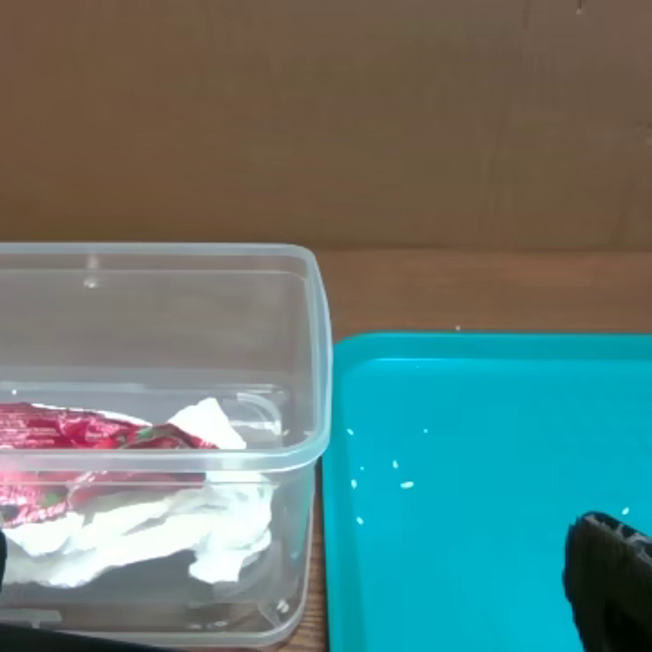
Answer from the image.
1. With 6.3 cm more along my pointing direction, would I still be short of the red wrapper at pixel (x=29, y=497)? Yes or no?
yes
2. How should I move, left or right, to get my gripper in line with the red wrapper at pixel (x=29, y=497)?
left
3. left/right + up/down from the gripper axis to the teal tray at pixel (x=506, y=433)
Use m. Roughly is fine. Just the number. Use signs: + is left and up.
(-0.13, -0.14)
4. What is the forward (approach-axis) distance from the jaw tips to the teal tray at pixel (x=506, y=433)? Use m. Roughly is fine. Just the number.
0.22
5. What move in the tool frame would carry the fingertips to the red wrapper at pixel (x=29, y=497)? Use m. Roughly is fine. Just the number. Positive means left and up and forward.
(0.11, -0.10, 0.12)
